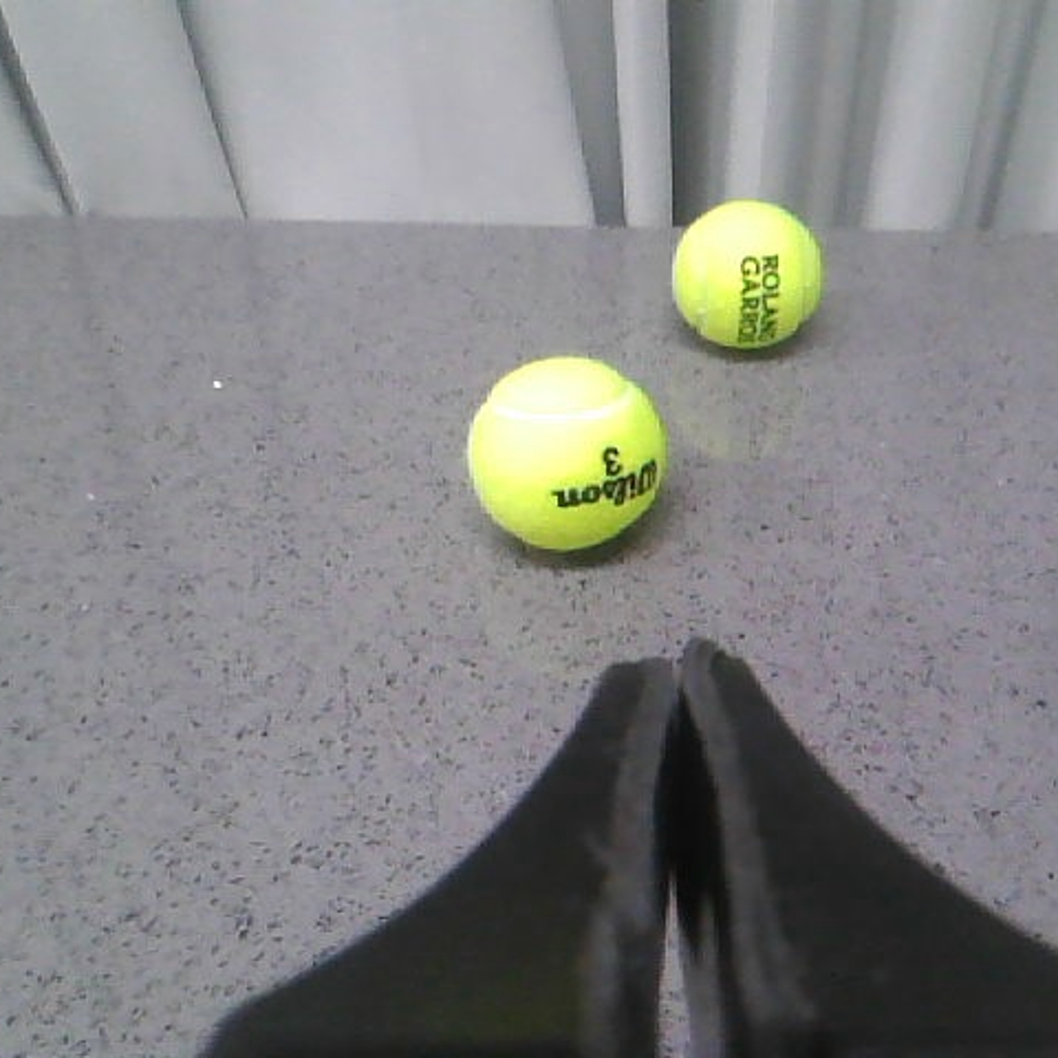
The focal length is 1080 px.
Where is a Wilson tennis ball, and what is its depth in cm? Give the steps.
Location: (567, 441)
Endpoints: (509, 532), (622, 375)
Size in the image = sqrt((622 - 509)**2 + (532 - 375)**2) = 193 px
Real size ~ 6.6 cm
Depth = focal length * real size / size in the image = 1080 * 6.6 / 193 = 36.9 cm
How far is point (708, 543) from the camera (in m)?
0.396
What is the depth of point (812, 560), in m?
0.389
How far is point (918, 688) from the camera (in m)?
0.341
